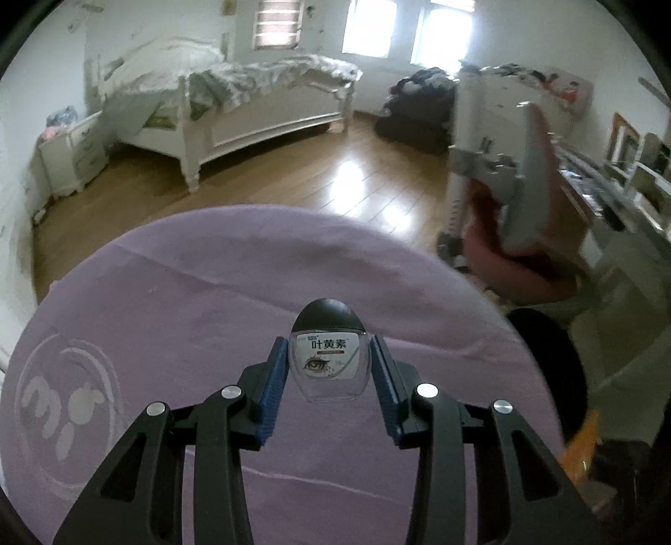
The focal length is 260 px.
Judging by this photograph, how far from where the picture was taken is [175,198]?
50.29 inches

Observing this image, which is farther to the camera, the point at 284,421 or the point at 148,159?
the point at 148,159

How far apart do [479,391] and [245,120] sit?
1755mm

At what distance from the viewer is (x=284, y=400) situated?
160 mm

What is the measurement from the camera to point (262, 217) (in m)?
0.274

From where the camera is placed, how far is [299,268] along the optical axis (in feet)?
0.778

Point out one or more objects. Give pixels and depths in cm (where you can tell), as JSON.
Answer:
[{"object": "white nightstand", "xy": [71, 155]}, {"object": "white bed", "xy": [252, 97], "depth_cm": 124.5}, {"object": "round purple table", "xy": [168, 319], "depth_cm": 18.4}, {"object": "red-and-grey chair", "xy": [529, 201], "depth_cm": 44.0}, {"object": "small clear eye-drop bottle", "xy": [328, 361]}, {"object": "wooden floor", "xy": [315, 180], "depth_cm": 155.6}]

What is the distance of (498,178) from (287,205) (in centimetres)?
107.2

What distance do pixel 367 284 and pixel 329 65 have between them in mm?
2330

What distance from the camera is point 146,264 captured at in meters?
0.212

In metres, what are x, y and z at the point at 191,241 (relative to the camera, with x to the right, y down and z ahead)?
(-0.144, -0.041, 0.239)

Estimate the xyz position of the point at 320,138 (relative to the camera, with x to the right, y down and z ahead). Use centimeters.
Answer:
(-8.6, -131.4, 212.3)

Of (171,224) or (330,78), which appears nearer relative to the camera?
(171,224)

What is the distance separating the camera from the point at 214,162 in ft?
5.209

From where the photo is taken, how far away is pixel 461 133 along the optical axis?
1.852 feet

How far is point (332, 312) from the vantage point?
13.0cm

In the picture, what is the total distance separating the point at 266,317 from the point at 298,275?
0.052m

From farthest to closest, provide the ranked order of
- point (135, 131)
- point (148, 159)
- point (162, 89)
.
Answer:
point (148, 159), point (135, 131), point (162, 89)
